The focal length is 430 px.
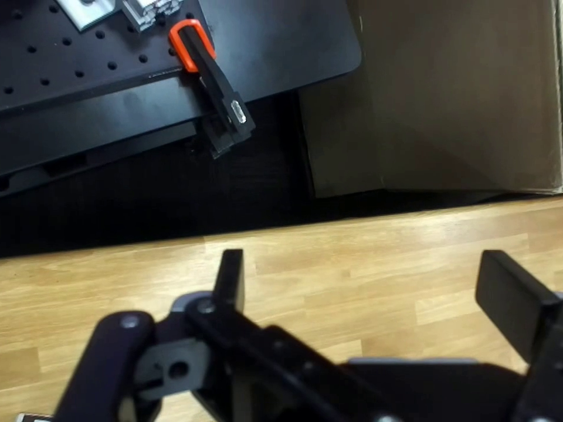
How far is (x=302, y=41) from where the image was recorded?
1.418ft

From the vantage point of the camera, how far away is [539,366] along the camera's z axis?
0.282ft

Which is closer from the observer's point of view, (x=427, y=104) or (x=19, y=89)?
(x=19, y=89)

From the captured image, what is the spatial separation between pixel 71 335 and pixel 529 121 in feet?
1.897

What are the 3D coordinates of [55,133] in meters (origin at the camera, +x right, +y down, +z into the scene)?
(-0.176, -0.060, 0.336)

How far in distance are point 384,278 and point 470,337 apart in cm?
13.8

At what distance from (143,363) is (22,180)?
33.6cm

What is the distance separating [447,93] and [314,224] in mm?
398

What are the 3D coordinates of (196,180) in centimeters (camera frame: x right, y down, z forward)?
(-22.7, -8.1, 115.3)

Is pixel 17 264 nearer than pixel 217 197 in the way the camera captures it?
Yes

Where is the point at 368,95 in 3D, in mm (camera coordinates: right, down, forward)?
(176, -235, 877)

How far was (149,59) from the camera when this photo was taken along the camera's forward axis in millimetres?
370

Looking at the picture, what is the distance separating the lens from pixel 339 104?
978 mm

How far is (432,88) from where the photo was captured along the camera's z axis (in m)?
0.712

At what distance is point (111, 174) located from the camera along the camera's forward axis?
1070 mm

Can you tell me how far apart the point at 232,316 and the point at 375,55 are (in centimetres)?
81.4

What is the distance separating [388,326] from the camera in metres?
0.456

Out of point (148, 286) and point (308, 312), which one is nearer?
point (148, 286)

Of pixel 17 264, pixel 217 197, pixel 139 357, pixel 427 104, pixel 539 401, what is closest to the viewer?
pixel 539 401

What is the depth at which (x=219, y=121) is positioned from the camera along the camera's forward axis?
15.54 inches

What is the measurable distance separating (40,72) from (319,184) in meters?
0.847

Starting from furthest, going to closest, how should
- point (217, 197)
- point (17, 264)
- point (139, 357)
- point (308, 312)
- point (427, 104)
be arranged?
1. point (217, 197)
2. point (427, 104)
3. point (308, 312)
4. point (17, 264)
5. point (139, 357)

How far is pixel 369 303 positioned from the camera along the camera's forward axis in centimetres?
44.8
